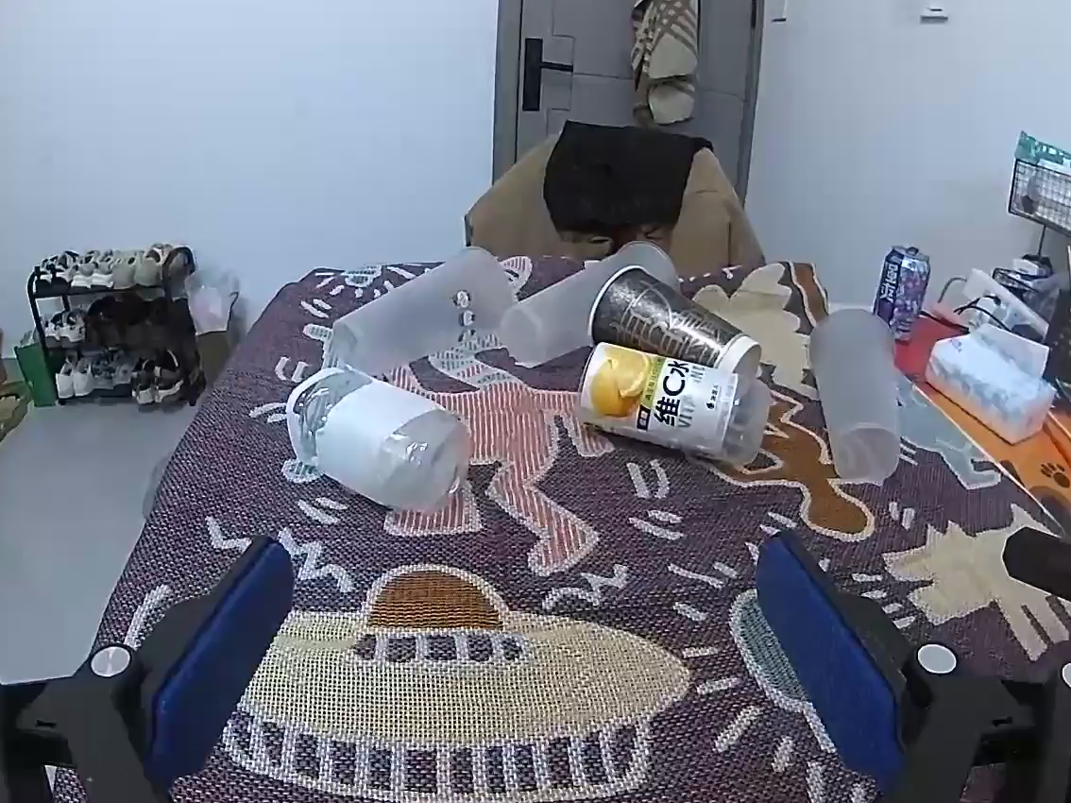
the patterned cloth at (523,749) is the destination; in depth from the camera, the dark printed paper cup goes closer
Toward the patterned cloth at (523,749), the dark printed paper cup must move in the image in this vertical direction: down.
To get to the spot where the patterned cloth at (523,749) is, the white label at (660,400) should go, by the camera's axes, 0.093 metres left, 0.144 metres down and 0.172 metres back.
